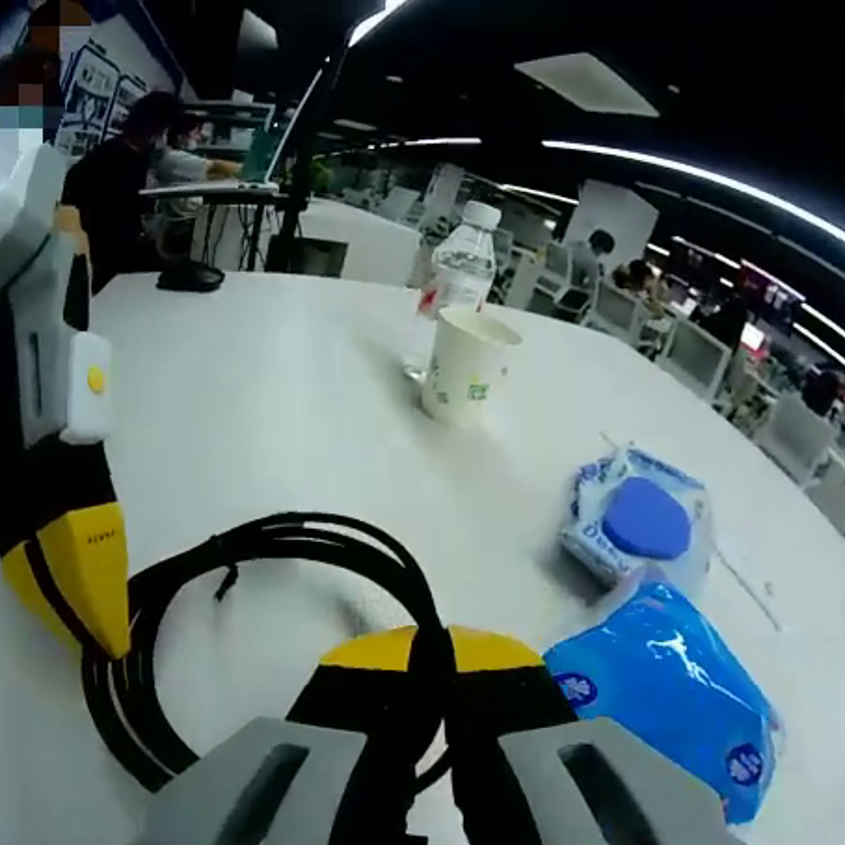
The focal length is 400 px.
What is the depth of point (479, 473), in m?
0.29
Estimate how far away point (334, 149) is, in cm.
433.6
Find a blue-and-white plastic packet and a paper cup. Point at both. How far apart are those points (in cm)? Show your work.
Blue-and-white plastic packet: pixel (652, 669), depth ≈ 11.4 cm
Paper cup: pixel (473, 345), depth ≈ 28.5 cm
Gap across the image ≈ 16.8 cm
Depth gap = 28.5 − 11.4 = 17.1 cm
Straight-line distance = √(gap across the image² + depth gap²) = √(16.8² + 17.1²) = 24.0 cm
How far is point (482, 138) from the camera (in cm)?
416.0
